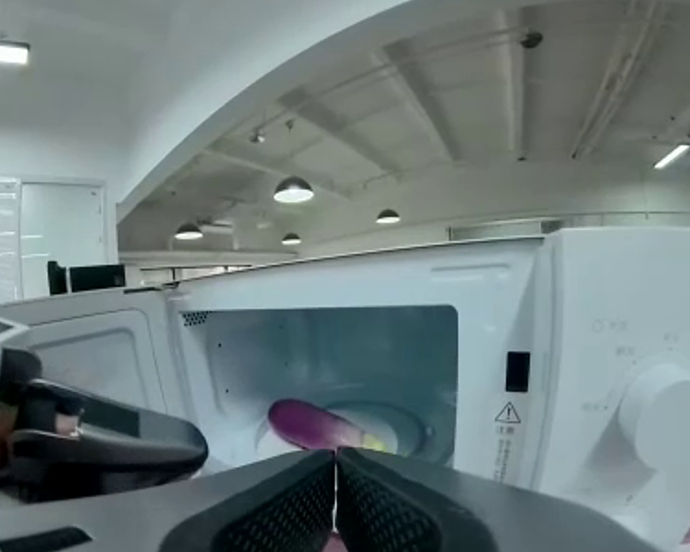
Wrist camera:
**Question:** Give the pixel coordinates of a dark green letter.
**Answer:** I can't tell, because I don't see any dark green letter.

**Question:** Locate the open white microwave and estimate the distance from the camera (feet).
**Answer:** (584,343), 0.3 feet

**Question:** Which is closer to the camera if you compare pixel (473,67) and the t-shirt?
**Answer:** The camera can't see the t-shirt from here.

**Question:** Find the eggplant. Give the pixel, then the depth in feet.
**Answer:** (315,424), 0.9 feet

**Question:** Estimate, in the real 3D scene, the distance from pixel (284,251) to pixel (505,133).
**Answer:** Roughly 17.7 feet.

